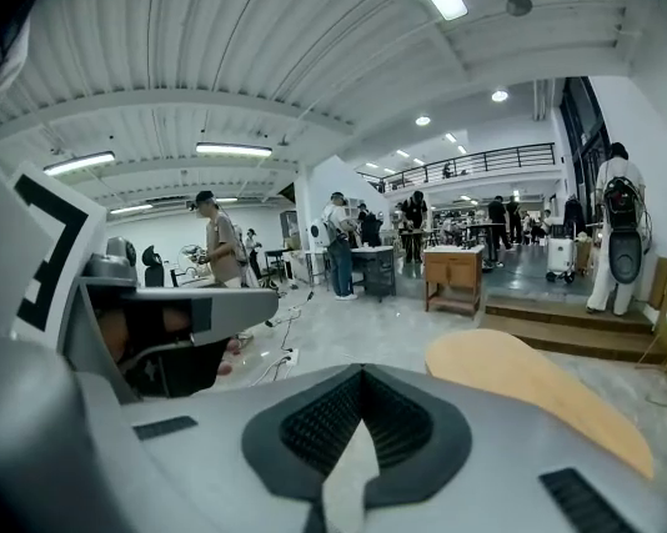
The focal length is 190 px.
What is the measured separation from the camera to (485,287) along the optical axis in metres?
1.75

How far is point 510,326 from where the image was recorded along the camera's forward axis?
119.3cm

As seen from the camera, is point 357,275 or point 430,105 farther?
point 357,275

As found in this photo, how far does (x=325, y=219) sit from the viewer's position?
2.60 meters

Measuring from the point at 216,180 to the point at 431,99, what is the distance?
4635mm

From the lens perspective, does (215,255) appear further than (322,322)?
No

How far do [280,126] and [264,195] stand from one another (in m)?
2.84

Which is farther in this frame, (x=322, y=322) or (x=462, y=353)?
(x=322, y=322)

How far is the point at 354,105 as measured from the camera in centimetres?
215.4

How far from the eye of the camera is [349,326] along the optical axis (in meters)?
2.02

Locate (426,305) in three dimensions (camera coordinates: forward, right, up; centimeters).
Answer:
(201.0, 108.2, -45.9)

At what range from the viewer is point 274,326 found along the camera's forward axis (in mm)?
2247

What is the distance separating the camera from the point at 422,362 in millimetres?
1214

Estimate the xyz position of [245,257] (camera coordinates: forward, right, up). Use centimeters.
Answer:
(194.2, -93.1, 9.3)

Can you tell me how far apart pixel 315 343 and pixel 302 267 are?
8.101ft

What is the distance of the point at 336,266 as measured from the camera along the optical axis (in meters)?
2.80

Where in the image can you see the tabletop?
(547,396)

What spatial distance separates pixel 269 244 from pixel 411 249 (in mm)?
3793
